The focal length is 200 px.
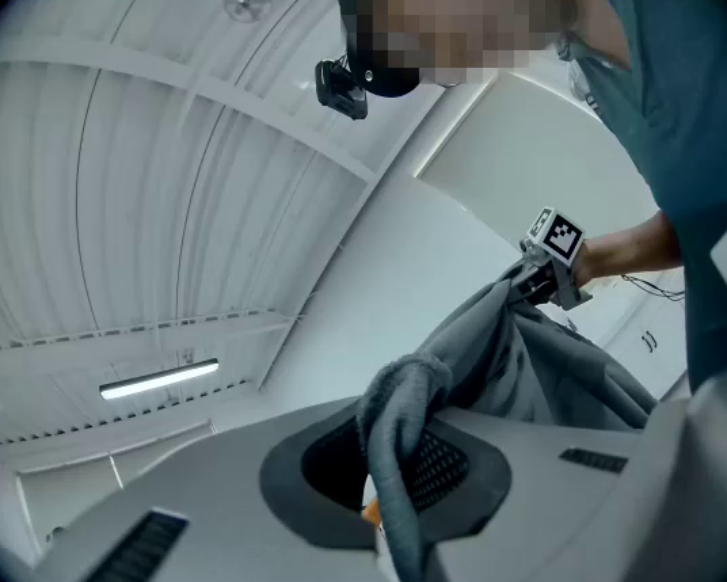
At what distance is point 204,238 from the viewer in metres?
1.196

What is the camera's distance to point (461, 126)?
1.269 m

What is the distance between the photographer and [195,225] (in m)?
1.095

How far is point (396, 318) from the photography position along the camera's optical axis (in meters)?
1.772

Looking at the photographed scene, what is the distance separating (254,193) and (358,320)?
4.638 feet

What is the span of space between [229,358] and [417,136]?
10.847 feet

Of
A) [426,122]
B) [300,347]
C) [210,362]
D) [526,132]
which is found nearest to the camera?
[526,132]

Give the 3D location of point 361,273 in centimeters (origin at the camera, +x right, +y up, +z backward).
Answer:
(-2.0, 16.6, -191.8)

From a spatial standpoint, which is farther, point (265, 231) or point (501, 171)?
point (265, 231)

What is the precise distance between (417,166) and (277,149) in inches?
42.77

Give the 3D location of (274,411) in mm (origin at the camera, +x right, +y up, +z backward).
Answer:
(-1522, -2057, -3065)

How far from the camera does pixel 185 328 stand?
59.43 inches

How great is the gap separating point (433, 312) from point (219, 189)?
174.7cm

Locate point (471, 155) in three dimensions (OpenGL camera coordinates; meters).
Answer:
(0.818, 1.043, -1.279)

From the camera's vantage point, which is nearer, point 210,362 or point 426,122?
point 426,122

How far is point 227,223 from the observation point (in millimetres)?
1247

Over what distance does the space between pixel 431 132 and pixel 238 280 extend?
6.866 ft

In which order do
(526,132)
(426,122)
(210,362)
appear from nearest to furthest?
(526,132) → (426,122) → (210,362)

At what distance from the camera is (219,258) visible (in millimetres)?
1390

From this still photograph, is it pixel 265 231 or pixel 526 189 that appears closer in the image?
pixel 526 189

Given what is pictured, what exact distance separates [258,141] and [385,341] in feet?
5.953

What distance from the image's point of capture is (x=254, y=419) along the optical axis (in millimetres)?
2782

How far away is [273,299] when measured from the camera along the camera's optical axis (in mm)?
2198
